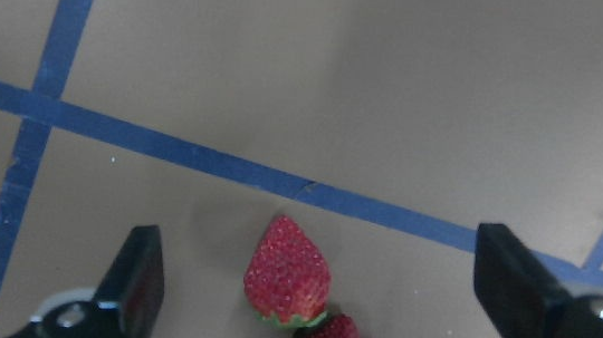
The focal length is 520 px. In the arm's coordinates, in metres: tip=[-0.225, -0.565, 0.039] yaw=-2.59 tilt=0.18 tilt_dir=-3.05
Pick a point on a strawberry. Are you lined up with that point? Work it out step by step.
Strawberry: pixel (286, 281)
Spot straight below the gripper: (293, 183)
Offset right in the picture ≈ -0.007 m
Offset up in the picture ≈ -0.026 m
Picture right, in the arm's axes = (cos(yaw), sin(yaw)) = (cos(-2.59), sin(-2.59)) = (-0.852, -0.524)
Picture up, in the arm's axes = (-sin(yaw), cos(yaw)) = (0.524, -0.852)
Move = offset right · picture right + offset up · picture up = -0.007 · (-0.852, -0.524) + (-0.026) · (0.524, -0.852) = (-0.008, 0.026) m
Target = tip + move = (-0.225, -0.565) + (-0.008, 0.026) = (-0.233, -0.539) m
Length of the move = √((-0.008)² + 0.026²) = 0.027 m
Lined up (within 0.02 m)? 0.027 ≥ 0.02, so no
